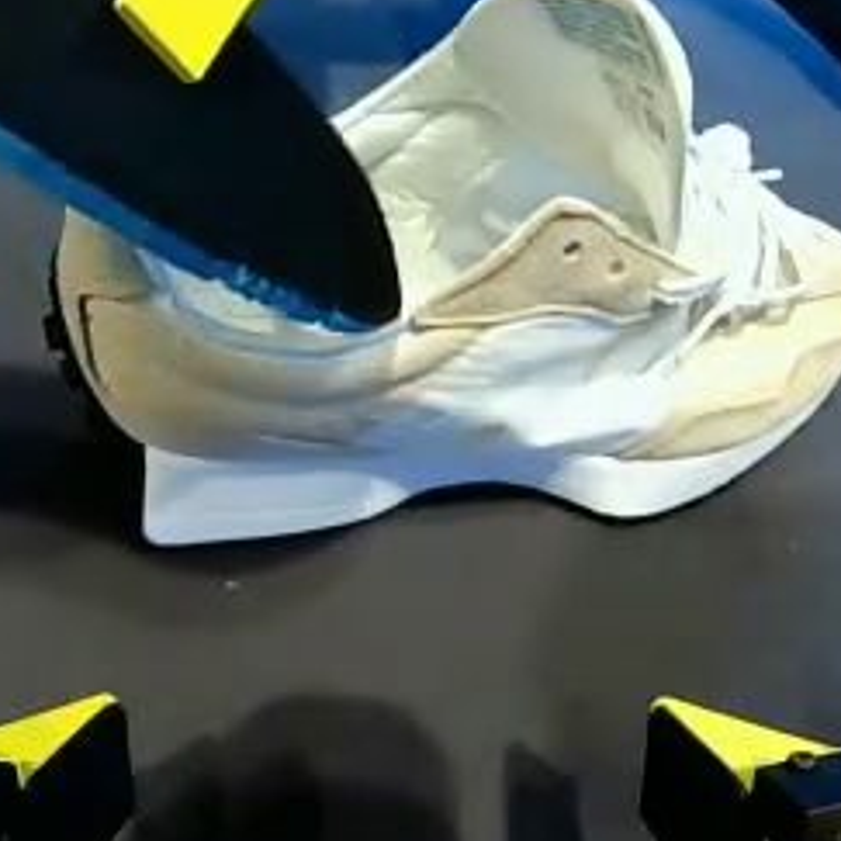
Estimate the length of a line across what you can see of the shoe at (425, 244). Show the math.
Actual span ≈ 14.1 cm
Opposite edges: (352, 105), (561, 503)
Span in the image = sqrt((561 - 352)^2 + (503 - 105)^2) = 450 px
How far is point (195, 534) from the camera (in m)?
0.218
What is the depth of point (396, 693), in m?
0.205
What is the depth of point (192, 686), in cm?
20.1
